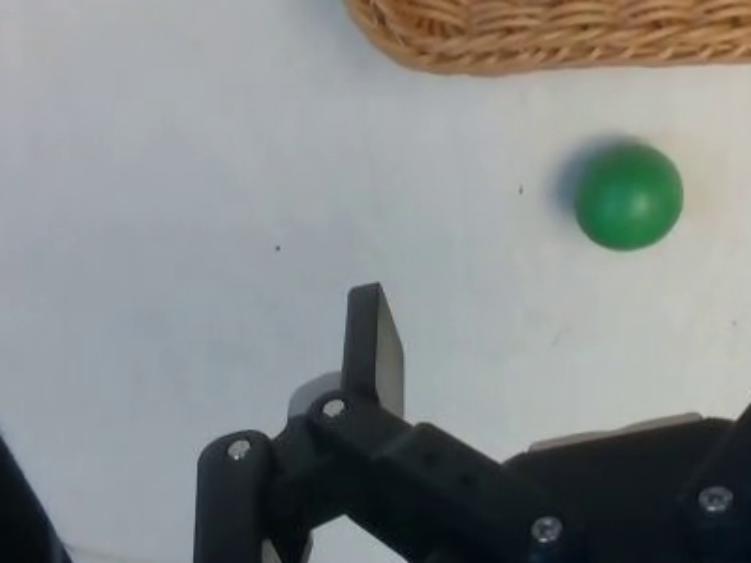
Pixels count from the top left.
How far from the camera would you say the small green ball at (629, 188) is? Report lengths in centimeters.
44.7
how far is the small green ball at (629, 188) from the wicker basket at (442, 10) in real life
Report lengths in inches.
4.2
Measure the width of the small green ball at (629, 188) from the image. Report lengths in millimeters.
42
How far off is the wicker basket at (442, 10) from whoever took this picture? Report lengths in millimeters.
383
